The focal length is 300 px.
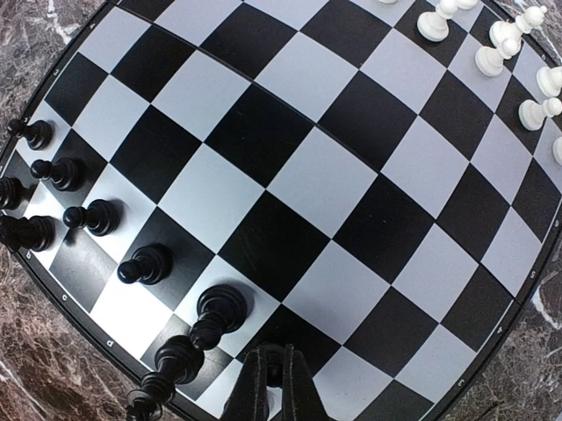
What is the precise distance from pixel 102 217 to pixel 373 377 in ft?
0.44

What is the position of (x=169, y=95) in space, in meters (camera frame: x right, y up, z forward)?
(-0.044, 0.050, 0.117)

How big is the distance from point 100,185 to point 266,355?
0.10 meters

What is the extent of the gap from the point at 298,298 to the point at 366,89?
0.09m

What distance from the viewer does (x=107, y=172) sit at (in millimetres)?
118

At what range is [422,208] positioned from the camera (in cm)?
11.3

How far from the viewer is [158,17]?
119 mm

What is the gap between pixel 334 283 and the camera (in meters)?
0.11

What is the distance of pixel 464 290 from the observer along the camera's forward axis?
11.1 centimetres

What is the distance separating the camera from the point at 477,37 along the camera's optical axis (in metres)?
0.11

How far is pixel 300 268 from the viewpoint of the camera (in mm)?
114

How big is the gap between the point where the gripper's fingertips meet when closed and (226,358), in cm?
3.0

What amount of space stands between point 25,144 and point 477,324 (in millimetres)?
244

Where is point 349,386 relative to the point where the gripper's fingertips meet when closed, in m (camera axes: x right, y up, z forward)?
(0.033, -0.024, 0.019)

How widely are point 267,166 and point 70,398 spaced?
18.5 cm

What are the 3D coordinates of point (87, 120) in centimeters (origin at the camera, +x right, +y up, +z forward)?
(-8.7, 4.3, 11.9)

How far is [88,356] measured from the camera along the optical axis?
0.440 feet

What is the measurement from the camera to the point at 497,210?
0.365 feet

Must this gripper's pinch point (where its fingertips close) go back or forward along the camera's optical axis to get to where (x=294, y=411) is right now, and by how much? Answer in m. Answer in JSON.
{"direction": "back", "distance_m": 0.033}

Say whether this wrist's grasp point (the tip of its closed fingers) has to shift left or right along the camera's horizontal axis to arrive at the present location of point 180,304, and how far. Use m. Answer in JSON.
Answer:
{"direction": "left", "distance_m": 0.038}

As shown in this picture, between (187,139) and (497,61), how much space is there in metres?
0.15

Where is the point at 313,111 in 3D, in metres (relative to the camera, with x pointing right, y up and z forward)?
(0.016, 0.040, 0.115)
